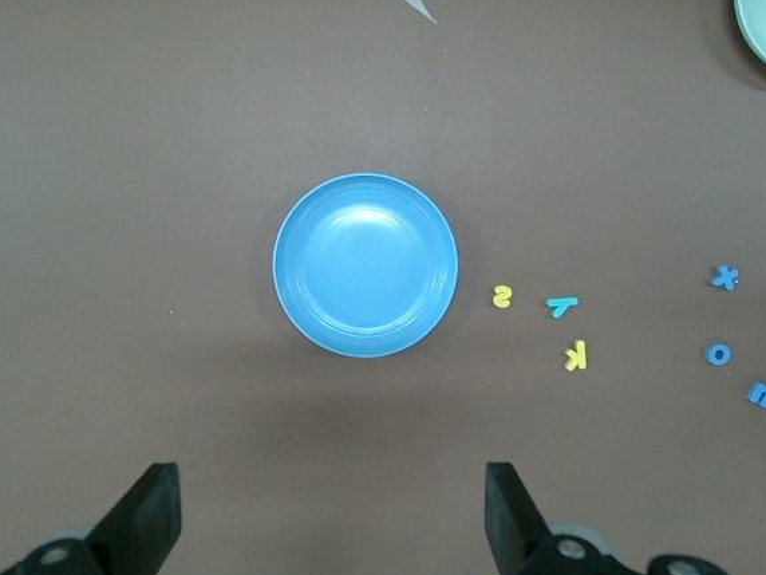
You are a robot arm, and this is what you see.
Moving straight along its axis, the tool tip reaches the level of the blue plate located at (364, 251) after 41.4 cm.
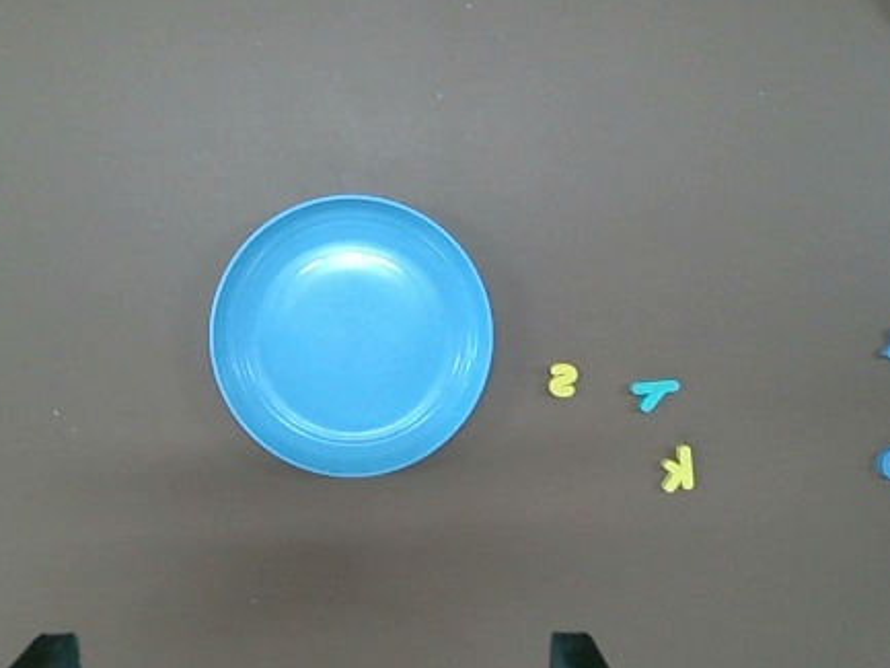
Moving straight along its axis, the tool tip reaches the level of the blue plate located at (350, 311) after 41.4 cm.
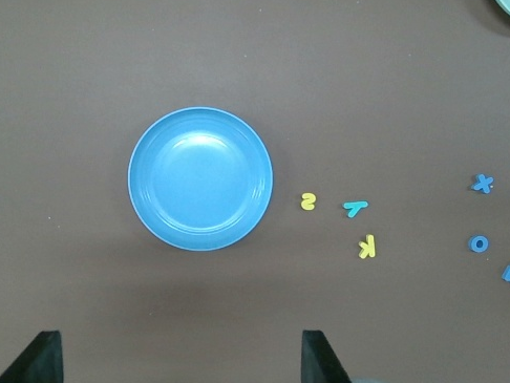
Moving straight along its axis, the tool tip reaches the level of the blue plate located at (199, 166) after 41.4 cm.
